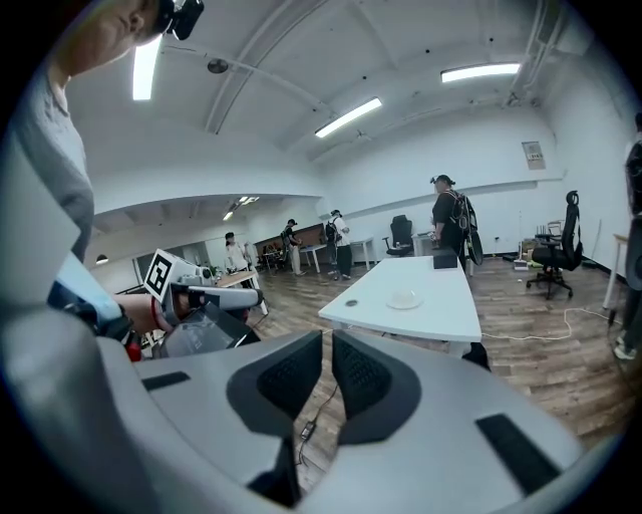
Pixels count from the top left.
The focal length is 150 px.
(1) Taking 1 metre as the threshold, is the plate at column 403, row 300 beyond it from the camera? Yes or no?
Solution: no
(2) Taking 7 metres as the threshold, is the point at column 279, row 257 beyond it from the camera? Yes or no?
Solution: no
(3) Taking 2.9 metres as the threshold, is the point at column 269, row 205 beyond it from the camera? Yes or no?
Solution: yes
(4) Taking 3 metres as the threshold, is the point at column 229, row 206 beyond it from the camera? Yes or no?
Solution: yes
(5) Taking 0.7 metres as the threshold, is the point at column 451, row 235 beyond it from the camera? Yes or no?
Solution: yes
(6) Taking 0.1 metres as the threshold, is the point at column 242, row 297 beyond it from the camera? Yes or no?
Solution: yes
